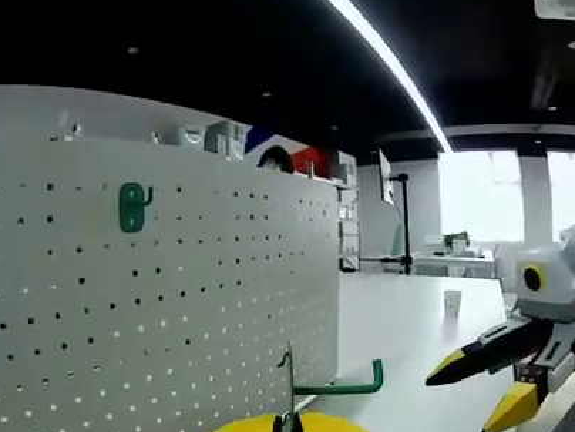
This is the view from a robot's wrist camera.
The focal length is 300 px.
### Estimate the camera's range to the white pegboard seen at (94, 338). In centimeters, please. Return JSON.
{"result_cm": 20.1}

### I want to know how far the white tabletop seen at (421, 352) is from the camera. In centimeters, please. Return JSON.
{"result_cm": 62.0}

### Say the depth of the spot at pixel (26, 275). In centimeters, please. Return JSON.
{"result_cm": 16.3}

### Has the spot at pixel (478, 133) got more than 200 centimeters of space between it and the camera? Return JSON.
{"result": true}

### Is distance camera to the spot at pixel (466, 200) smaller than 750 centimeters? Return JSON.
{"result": true}

